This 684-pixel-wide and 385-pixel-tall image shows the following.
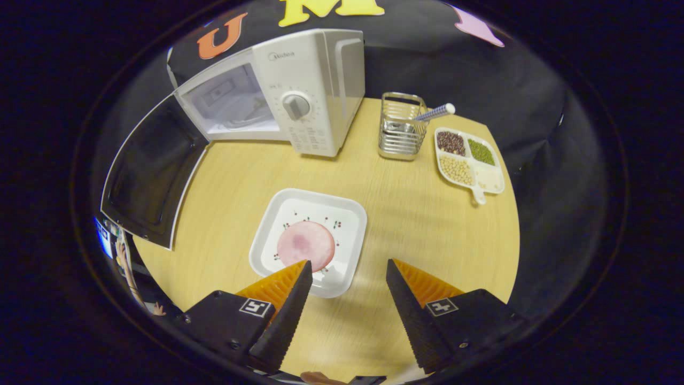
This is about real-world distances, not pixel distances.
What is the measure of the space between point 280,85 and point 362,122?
23.6 cm

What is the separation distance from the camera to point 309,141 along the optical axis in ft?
0.870

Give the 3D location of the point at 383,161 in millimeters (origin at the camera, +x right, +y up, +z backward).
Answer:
(74, 71, -301)

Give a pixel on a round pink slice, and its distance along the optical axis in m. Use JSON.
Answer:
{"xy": [305, 245], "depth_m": 0.228}

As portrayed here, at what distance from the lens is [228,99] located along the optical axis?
0.328m

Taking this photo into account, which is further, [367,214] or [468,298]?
[367,214]

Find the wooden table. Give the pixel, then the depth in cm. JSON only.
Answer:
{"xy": [427, 224], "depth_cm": 24.2}

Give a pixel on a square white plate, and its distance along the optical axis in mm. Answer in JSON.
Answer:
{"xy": [350, 214], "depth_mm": 257}

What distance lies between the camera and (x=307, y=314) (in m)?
0.186

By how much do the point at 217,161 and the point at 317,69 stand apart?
0.377 metres

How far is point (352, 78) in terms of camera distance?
0.251m

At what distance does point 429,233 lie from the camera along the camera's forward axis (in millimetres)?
235

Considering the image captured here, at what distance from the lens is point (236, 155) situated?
35.1 cm

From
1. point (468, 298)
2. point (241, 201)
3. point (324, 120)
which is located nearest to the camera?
point (468, 298)

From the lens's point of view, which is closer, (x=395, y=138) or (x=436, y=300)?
(x=436, y=300)

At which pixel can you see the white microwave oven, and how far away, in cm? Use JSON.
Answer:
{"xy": [299, 101], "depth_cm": 18.4}

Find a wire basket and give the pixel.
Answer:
(399,133)

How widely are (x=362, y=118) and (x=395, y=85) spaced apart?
272mm

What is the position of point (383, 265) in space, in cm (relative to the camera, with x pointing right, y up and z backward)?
(5.6, -10.9, -21.7)

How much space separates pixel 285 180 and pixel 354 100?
231mm

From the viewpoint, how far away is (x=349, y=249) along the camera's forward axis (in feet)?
0.758

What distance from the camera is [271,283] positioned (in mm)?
99
